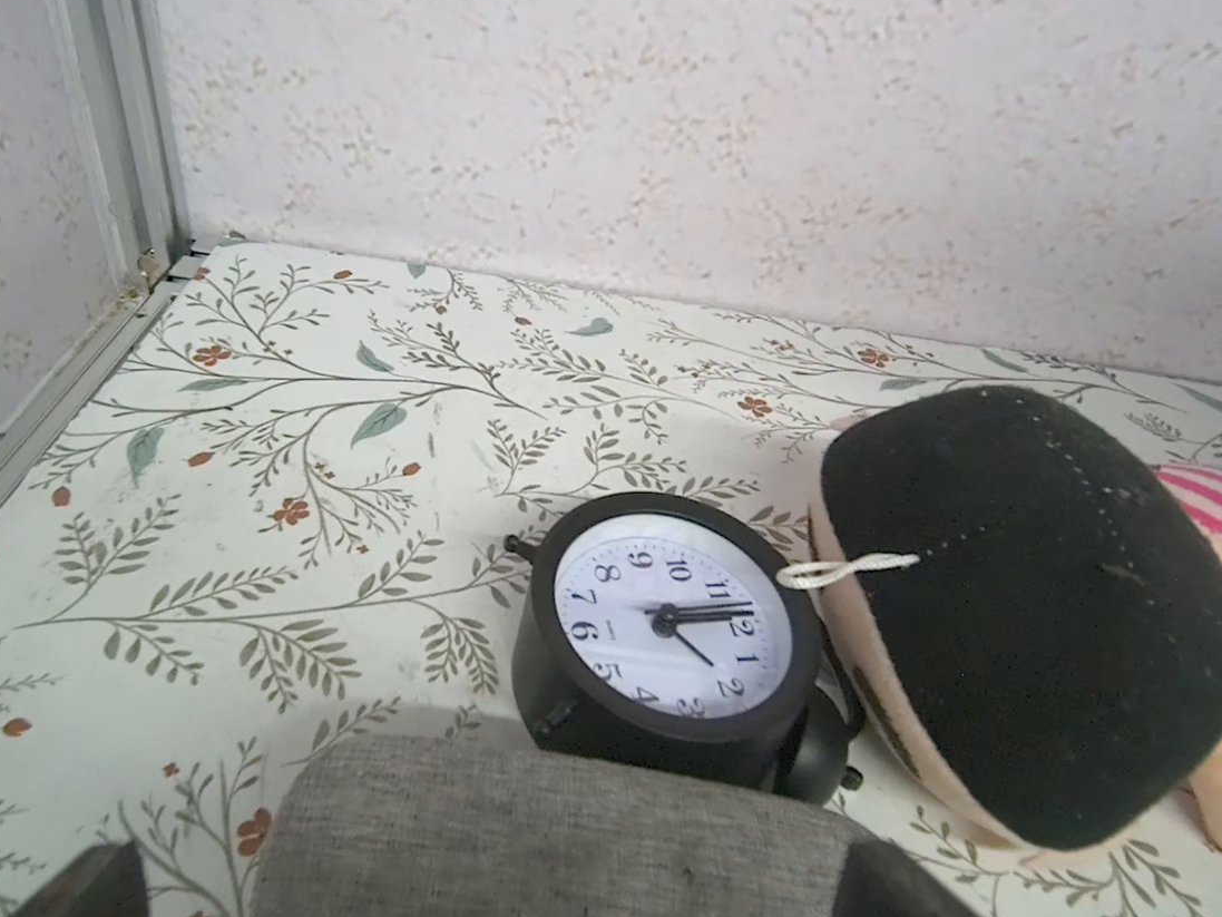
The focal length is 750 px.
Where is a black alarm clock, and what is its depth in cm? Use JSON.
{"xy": [661, 635], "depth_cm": 21.6}
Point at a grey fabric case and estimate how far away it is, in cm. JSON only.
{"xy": [558, 897], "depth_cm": 16.5}
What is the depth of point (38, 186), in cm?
34.7
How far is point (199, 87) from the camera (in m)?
0.436
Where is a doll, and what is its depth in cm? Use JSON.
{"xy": [1032, 630], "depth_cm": 18.1}
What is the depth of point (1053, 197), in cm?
41.7
